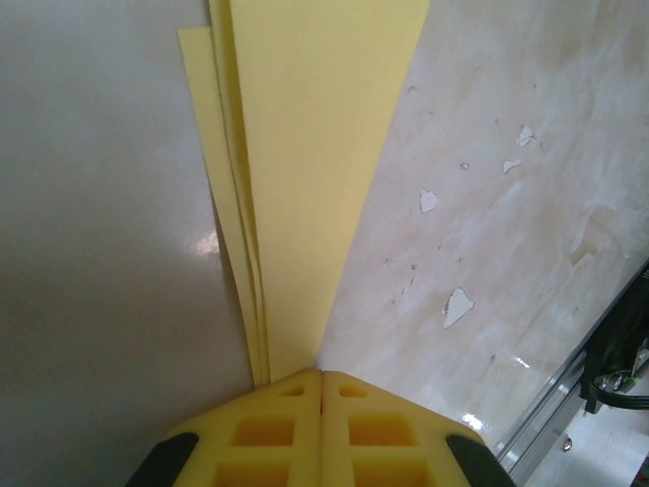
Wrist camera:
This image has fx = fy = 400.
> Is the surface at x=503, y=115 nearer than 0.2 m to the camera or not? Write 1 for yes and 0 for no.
1
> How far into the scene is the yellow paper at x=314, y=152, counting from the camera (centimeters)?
approx. 7 cm
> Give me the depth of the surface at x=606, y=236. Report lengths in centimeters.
approx. 20 cm
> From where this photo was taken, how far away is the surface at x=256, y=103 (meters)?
approx. 0.06 m
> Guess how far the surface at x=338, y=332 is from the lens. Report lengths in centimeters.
approx. 9 cm
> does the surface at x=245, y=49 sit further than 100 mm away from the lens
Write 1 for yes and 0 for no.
0
